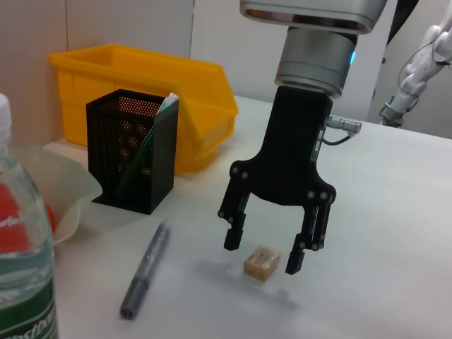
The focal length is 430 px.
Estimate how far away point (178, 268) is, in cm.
38.1
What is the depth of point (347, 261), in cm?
41.9
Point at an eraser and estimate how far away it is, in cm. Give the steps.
Position in the image: (261, 262)
Edges: (249, 256), (275, 269)
Size in pixels = sqrt((275 - 249)^2 + (269 - 256)^2) = 29 px
Actual size ≈ 2.6 cm
Depth = focal length * actual size / size in pixels = 430 * 2.6 / 29 = 38.6 cm
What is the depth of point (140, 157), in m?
0.429
